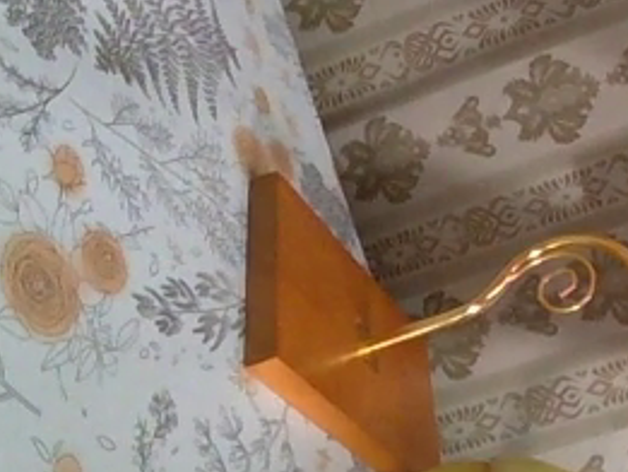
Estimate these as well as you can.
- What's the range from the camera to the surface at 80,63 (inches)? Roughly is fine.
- Looks like 17 in.
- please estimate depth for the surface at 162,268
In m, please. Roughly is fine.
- 0.43 m or so.
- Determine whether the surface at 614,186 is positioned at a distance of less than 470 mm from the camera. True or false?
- False
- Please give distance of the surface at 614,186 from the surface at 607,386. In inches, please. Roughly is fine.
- Just about 6 in.
